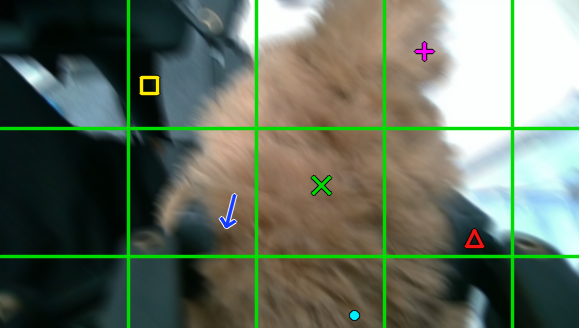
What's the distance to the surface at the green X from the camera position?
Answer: 8cm.
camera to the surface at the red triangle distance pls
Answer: 7cm.
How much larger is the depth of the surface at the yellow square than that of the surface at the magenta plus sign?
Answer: 38cm.
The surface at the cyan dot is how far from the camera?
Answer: 7cm.
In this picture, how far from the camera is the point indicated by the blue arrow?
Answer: 8cm.
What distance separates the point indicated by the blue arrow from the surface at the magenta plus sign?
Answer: 7cm.
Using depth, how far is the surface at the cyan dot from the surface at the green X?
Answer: 3cm.
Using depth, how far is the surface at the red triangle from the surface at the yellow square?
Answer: 49cm.
